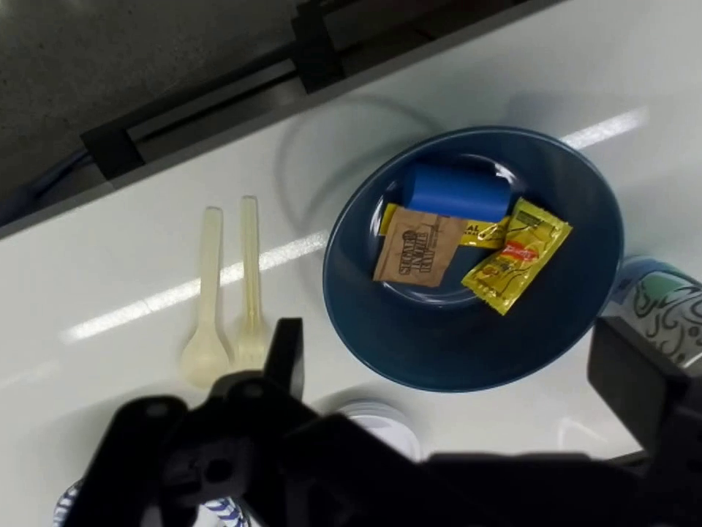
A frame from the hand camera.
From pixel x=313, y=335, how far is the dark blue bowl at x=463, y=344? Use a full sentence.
The segment joining pixel x=313, y=335 and the dark blue bowl at x=463, y=344 has a length of 11.2 cm.

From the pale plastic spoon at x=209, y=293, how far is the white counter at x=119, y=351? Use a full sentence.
The segment joining the pale plastic spoon at x=209, y=293 and the white counter at x=119, y=351 has a length of 9.1 cm.

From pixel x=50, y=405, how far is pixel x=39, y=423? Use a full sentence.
The segment joining pixel x=50, y=405 and pixel x=39, y=423 has a length of 2.4 cm.

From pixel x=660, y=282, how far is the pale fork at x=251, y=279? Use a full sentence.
The segment joining pixel x=660, y=282 and the pale fork at x=251, y=279 has a length of 27.4 cm.

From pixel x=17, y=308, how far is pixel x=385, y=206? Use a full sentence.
The segment joining pixel x=17, y=308 and pixel x=385, y=206 has a length of 27.4 cm.

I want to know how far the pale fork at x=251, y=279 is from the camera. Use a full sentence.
Relative to the camera, the pale fork at x=251, y=279 sits at a depth of 37.8 cm.

